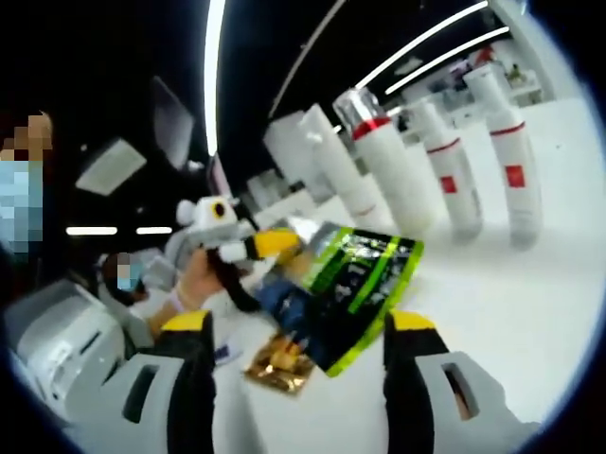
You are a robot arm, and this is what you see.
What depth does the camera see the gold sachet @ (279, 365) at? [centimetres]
Roughly 12.9 centimetres from the viewpoint.

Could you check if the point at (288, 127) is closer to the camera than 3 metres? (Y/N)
N

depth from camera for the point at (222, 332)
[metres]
0.236 metres, roughly.

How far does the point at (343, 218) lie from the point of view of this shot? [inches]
I'd say 16.5 inches.

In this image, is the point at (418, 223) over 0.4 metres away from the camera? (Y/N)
N

